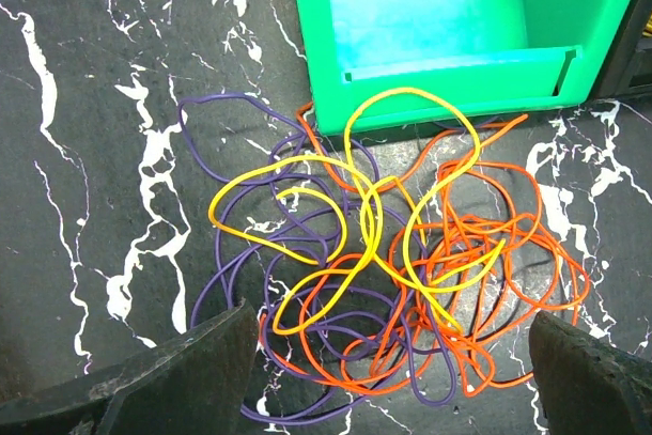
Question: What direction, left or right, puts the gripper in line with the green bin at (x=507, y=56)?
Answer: right

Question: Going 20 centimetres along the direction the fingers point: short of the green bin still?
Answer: no

